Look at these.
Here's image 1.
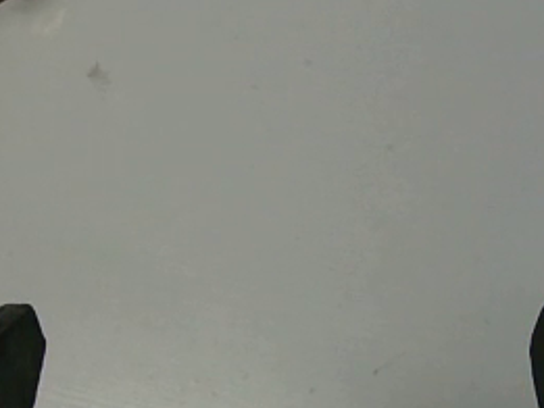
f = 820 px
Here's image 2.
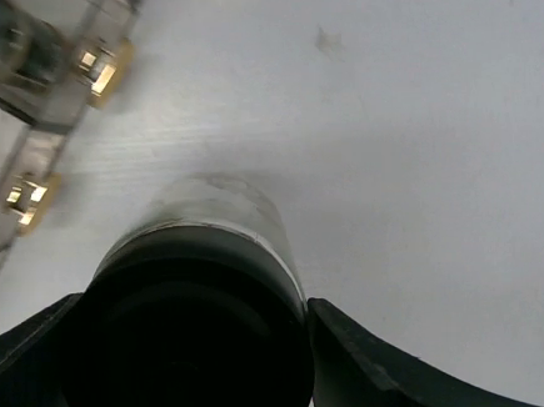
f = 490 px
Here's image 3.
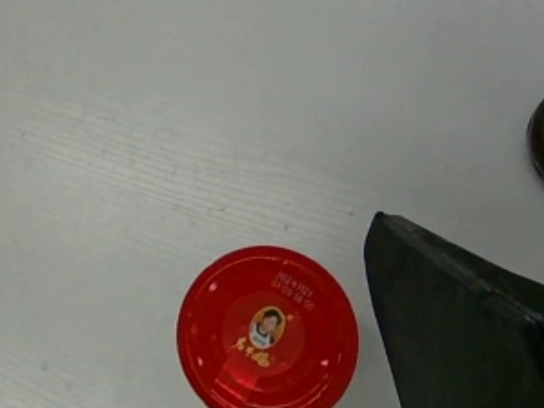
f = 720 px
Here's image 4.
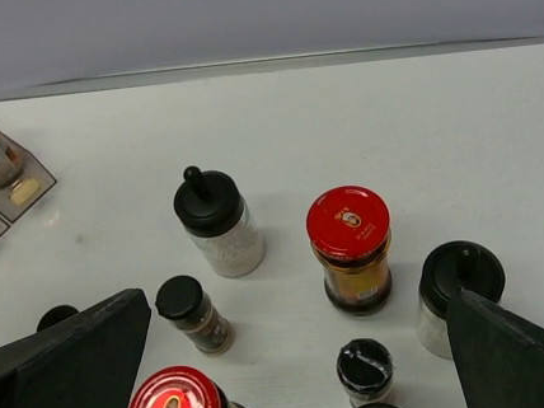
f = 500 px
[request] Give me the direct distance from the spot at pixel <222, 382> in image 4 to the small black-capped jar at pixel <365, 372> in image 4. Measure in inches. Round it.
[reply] Roughly 7 inches in a straight line.
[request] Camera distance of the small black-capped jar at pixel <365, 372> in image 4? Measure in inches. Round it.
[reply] Maybe 14 inches.
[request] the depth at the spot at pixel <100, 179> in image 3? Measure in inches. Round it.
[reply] It's about 16 inches away.
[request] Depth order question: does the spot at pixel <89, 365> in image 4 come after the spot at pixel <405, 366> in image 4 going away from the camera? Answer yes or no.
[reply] No
